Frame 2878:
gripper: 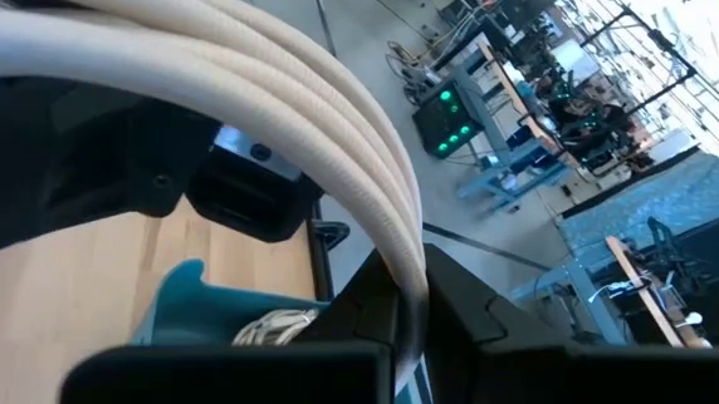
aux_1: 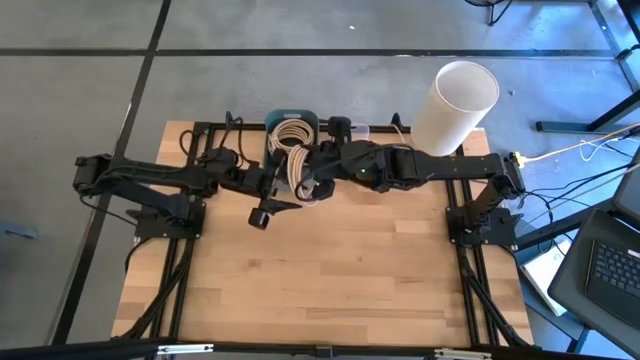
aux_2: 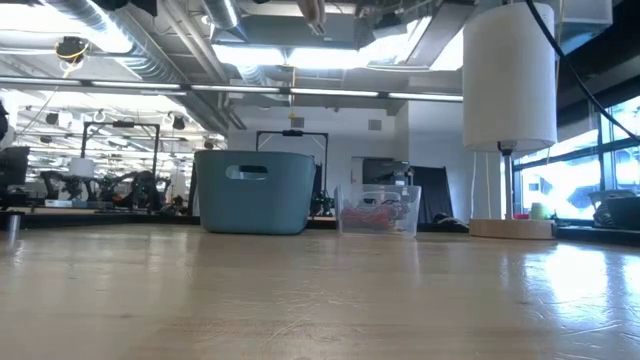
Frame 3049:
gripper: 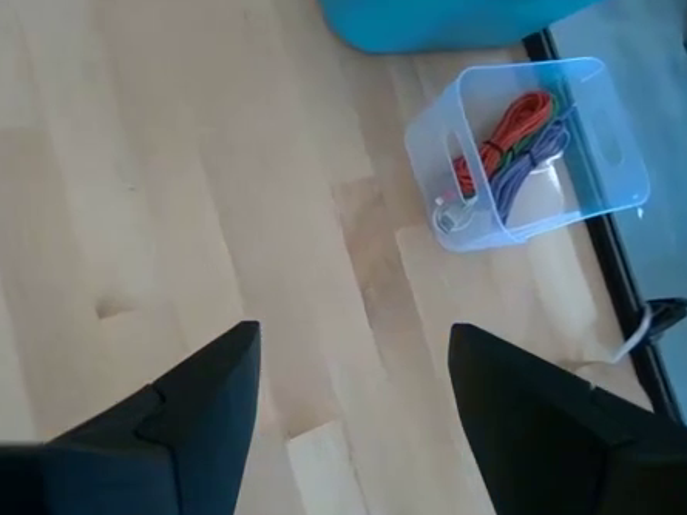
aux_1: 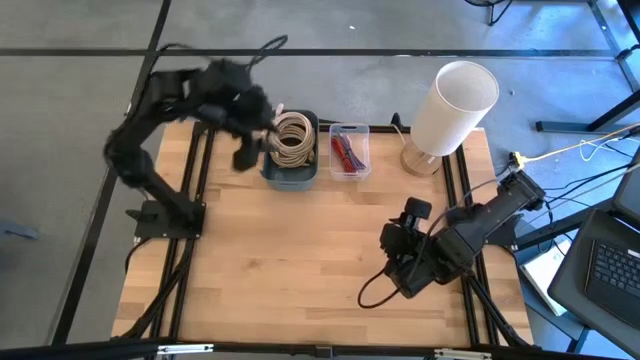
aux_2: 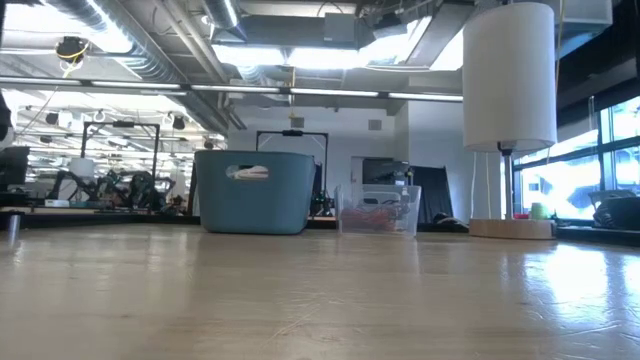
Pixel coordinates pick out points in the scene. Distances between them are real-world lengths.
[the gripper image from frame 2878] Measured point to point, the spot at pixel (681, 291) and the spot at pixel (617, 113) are 1.49 m apart.
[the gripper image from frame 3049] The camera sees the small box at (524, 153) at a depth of 0.47 m.
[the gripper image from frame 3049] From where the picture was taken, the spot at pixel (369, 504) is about 0.37 m away.
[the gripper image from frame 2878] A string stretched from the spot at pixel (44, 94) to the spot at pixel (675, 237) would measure 3.71 m.
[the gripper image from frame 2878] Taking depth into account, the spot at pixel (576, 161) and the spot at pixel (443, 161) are 1.08 m apart.
